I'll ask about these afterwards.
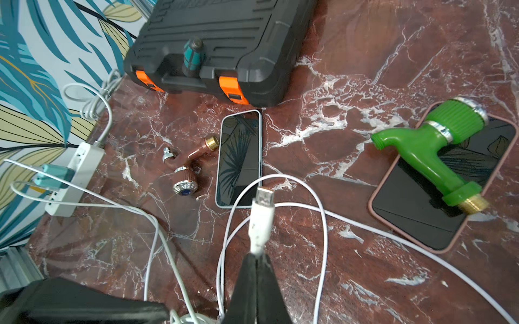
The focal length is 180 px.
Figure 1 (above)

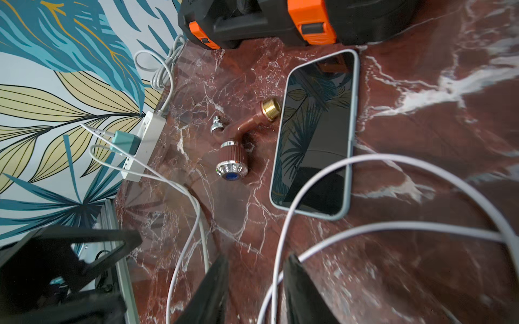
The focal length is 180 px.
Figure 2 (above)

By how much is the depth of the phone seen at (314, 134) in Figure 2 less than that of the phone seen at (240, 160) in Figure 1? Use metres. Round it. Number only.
0.11
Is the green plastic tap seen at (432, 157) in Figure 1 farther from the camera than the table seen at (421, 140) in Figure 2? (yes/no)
Yes
